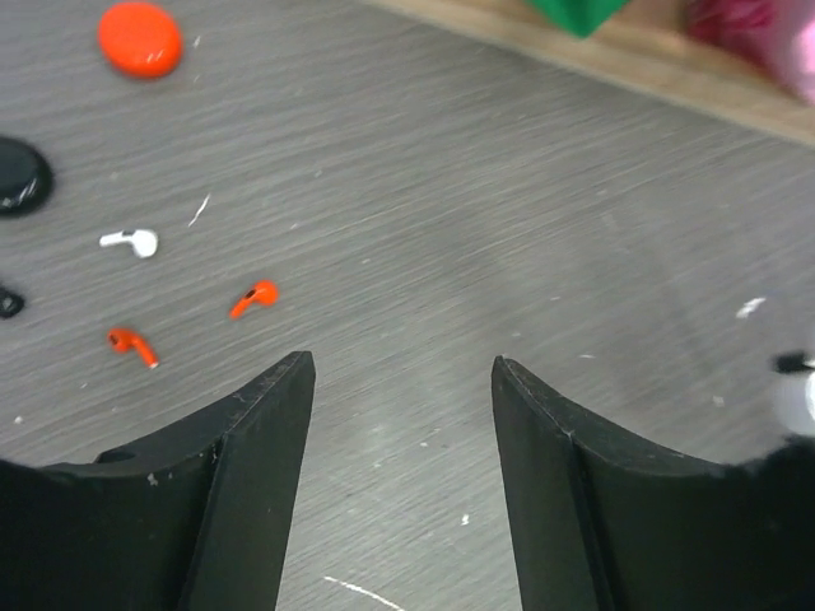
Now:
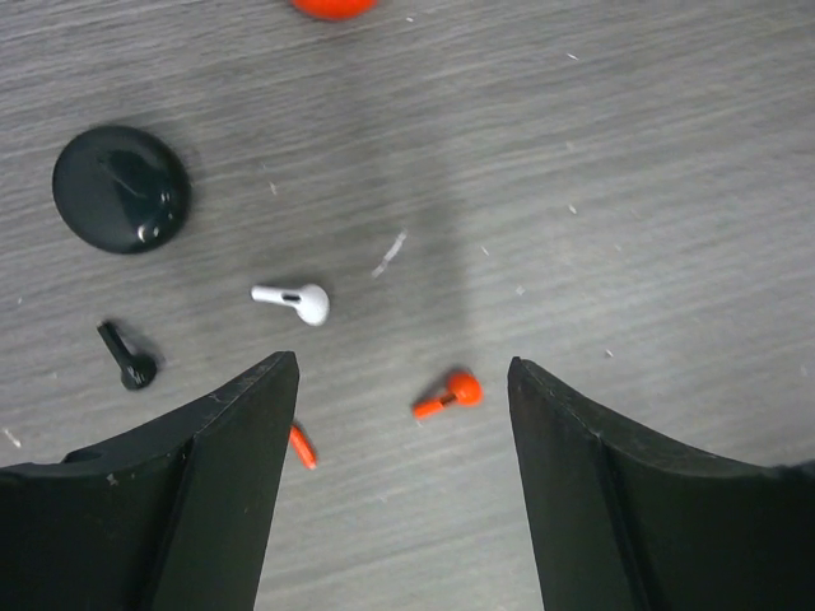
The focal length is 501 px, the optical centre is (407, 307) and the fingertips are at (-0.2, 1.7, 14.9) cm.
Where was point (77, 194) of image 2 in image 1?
out of view
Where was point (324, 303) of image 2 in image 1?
[153, 239]
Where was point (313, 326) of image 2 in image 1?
[148, 261]
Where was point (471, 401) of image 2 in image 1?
[271, 297]
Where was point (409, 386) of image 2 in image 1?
[225, 296]
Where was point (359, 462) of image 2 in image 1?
[194, 361]
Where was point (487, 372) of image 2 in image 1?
[282, 282]
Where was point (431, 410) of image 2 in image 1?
[241, 306]
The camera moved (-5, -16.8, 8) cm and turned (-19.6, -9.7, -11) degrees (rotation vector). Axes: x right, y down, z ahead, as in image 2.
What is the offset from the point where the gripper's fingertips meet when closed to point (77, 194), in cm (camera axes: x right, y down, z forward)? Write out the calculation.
Match in image 1: out of view, so can't triangulate
Depth by eye ≈ 18.3 cm
Right of the camera ≈ -12.3 cm
Down from the camera ≈ -4.2 cm
Offset = (right, down, depth) - fingertips = (-12.3, -4.2, 18.3) - (-0.2, 1.7, 14.9) = (-12.1, -5.9, 3.4) cm
Would closing now pinch that exact spot? no
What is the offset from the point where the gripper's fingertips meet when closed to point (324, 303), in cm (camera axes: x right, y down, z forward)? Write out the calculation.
Match in image 1: (153, 239)
Lens distortion: small
Corrected for the turn = (153, 239) rotated by (19.6, 9.7, 11) degrees = (263, 16)
Shift in y = 16 - 303 = -287 px
Pixels from centre = 16 - 307 = -291 px
Depth = (focal length · move down - pixels from centre · move ahead) / shift = (501 · (-16.8) - (-291) · 8) / (-287) = (-8416.8 - (-2328)) / (-287) = -6088.8 / (-287) = 21.2 cm
Right of the camera = (x - centre x) · depth / focal length = (324 - 407) · 21.2 / 501 = -3.5 cm
Down from the camera = (y - centre y) · depth / focal length = (303 - 307) · 21.2 / 501 = -0.2 cm
Offset = (right, down, depth) - fingertips = (-3.5, -0.2, 21.2) - (-0.2, 1.7, 14.9) = (-3.3, -1.9, 6.3) cm
Would closing now pinch that exact spot? no
